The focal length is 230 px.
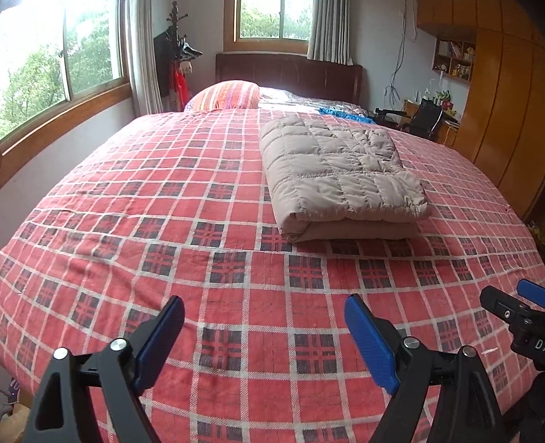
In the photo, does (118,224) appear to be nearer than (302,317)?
No

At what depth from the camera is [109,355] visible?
0.055 meters

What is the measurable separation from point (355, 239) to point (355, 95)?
2.784 meters

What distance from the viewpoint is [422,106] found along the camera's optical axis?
1889mm

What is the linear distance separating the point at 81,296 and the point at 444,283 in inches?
19.18

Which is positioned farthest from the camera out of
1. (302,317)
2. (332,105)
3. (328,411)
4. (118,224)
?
(332,105)

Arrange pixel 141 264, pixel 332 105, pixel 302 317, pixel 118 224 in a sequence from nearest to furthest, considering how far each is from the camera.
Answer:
pixel 302 317 < pixel 141 264 < pixel 118 224 < pixel 332 105

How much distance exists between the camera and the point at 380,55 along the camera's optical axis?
6.784 feet

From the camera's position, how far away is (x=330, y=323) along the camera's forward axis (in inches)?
8.38

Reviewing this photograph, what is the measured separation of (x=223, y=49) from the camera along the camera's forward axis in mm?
2283

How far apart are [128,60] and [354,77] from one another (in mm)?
2452

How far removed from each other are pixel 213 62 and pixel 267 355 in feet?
10.267

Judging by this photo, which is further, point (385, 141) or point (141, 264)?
point (385, 141)

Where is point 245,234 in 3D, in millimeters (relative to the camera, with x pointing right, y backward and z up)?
(-35, -302, -18)

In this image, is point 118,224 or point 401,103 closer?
point 118,224

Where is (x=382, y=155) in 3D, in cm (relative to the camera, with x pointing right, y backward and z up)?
(17.8, -33.2, 10.9)

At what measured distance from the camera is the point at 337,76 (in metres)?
2.291

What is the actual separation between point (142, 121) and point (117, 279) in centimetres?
79.2

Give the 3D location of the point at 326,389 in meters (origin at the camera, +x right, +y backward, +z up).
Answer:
(0.050, -0.160, -0.147)

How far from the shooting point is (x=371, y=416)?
5.35 inches

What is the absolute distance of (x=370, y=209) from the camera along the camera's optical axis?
25.1cm

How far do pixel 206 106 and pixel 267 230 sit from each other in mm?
1401

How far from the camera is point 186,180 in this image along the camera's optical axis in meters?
0.409
